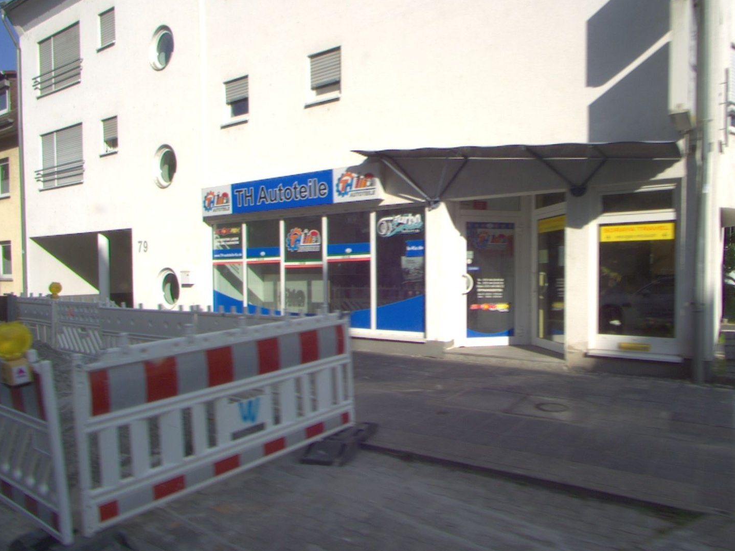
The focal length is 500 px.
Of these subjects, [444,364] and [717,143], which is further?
[444,364]

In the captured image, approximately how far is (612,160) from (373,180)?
385 centimetres

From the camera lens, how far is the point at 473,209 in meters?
8.52

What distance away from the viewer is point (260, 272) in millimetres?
13097

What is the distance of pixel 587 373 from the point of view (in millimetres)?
6712

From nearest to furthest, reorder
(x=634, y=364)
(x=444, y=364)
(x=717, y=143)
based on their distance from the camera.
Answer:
(x=717, y=143), (x=634, y=364), (x=444, y=364)

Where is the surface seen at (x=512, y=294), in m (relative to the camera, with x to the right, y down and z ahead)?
(2.74, 0.35, 9.31)

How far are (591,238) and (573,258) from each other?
0.35 m

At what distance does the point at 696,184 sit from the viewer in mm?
6013

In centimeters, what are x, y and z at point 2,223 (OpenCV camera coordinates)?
(-1274, -175, 1894)

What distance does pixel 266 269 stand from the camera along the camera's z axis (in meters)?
13.3

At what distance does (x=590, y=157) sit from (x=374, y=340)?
15.3 ft

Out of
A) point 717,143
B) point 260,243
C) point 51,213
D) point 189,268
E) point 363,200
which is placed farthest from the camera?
point 51,213

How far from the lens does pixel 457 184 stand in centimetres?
798

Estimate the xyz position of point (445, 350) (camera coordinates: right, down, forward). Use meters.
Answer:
(1.27, 1.18, 8.14)

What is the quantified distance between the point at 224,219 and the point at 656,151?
874 centimetres

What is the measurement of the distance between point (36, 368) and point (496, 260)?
8.36 m

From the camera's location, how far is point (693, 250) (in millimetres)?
6031

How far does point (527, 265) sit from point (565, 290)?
0.79 m

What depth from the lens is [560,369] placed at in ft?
22.9

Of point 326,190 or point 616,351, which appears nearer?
point 616,351

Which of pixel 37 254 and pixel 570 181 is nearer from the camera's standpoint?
pixel 570 181

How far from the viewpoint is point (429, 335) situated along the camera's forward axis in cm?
830
